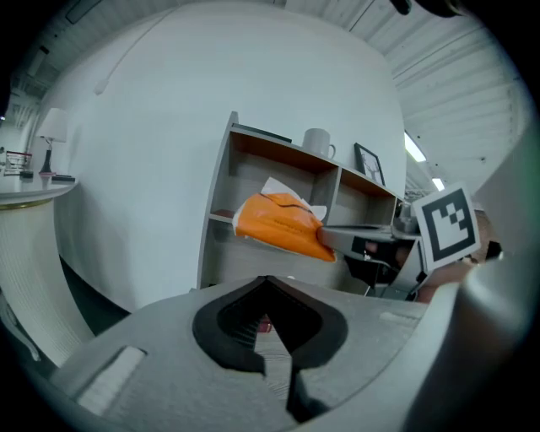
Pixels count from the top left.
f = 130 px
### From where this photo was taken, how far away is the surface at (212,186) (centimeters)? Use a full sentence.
From where the picture was taken, the surface at (212,186) is about 27.1 centimeters away.

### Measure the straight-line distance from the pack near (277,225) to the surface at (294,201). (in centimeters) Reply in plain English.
Straight-line distance, the pack near (277,225) to the surface at (294,201): 5.2 centimeters.

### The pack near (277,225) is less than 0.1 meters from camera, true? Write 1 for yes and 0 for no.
0

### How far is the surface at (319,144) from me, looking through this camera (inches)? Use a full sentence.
The camera sees the surface at (319,144) at a depth of 12.9 inches.

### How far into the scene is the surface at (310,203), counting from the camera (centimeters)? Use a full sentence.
Relative to the camera, the surface at (310,203) sits at a depth of 44.4 centimeters.

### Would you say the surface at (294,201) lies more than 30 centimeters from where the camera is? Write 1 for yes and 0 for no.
0

